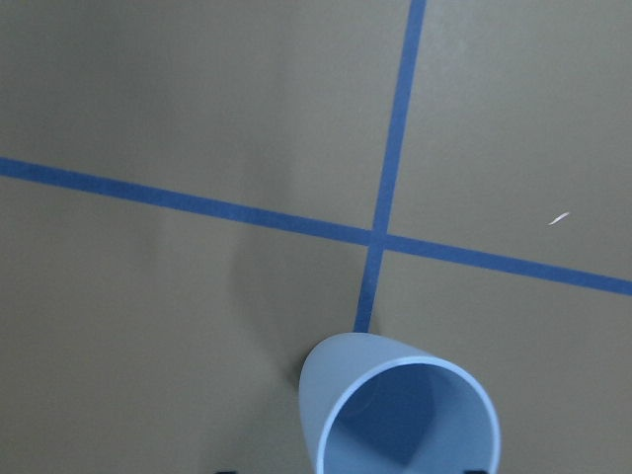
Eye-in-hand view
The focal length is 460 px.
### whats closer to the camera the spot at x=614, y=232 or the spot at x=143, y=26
spot at x=143, y=26

